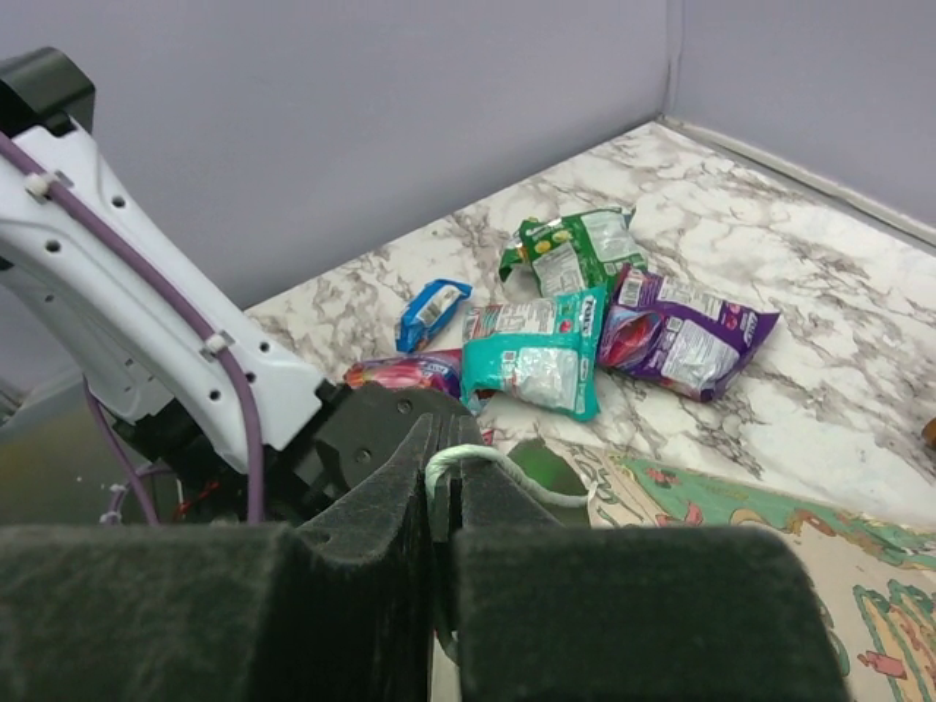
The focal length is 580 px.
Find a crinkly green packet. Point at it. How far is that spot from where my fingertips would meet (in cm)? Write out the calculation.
Where the fingertips would meet: at (444, 424), depth ≈ 14.9 cm
Crinkly green packet: at (576, 252), depth ≈ 60.2 cm
Ahead = object depth - fingertip depth = 60.2 - 14.9 = 45.3 cm
Right of the fingertips ≈ 11.8 cm
Down from the fingertips ≈ -12.4 cm
Distance = √(ahead² + right² + down²) = √(45.3² + 11.8² + (-12.4)²) = 48.4 cm
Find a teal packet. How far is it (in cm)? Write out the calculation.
Pixel: (531, 351)
Opposite edges: (464, 344), (595, 354)
Span in the image = √((595 - 464)² + (354 - 344)²) = 131 px
Actual span ≈ 13.2 cm
Distance = focal length × actual span / span in the image = 580 × 13.2 / 131 = 58.4 cm
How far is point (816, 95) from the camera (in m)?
0.68
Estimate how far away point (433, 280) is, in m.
0.74
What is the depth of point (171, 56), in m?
0.61
